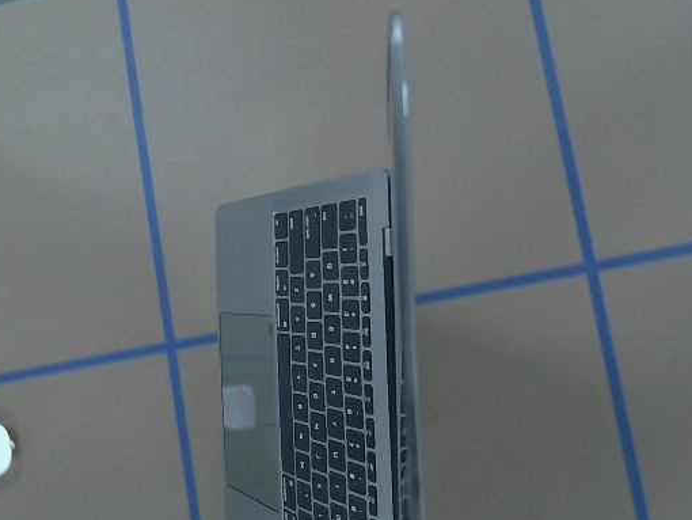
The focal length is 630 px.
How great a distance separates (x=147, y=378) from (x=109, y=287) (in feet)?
0.293

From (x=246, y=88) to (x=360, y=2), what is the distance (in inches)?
4.97

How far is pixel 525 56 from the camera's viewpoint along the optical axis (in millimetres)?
527

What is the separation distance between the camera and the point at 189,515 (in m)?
0.544

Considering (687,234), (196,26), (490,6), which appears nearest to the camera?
(687,234)

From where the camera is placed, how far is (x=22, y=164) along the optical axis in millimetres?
604

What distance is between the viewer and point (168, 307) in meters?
0.565

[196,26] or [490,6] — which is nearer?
[490,6]

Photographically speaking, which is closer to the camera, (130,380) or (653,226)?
(653,226)

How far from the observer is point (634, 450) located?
485mm

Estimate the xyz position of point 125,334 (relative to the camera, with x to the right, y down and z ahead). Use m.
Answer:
(-0.196, 0.067, 0.569)

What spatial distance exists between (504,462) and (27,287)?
17.72 inches

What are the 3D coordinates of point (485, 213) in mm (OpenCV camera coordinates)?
(116, -38, 521)

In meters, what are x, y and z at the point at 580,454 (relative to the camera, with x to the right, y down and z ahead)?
(0.187, 0.155, 0.491)

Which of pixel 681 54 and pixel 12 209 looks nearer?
pixel 681 54

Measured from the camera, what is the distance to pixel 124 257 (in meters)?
0.577

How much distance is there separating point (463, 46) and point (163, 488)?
0.460m

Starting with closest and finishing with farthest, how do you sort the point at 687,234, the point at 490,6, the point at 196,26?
the point at 687,234
the point at 490,6
the point at 196,26

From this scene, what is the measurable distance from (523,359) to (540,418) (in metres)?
0.050

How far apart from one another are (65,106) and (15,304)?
7.45 inches

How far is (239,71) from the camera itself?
0.576 m

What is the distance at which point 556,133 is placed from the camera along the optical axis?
1.696ft

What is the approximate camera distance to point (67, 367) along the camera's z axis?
574mm
